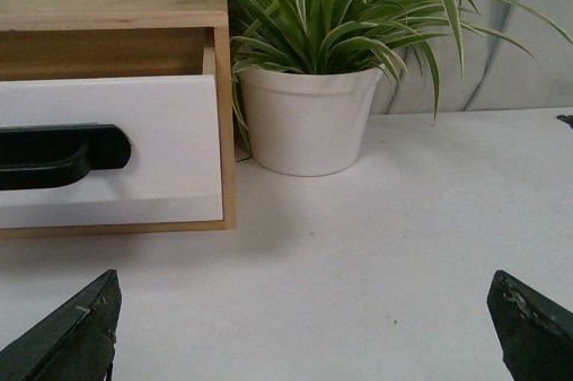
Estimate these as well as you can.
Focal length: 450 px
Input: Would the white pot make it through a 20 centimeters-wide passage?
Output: Yes.
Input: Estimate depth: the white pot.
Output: I'd estimate 48.8 centimeters.
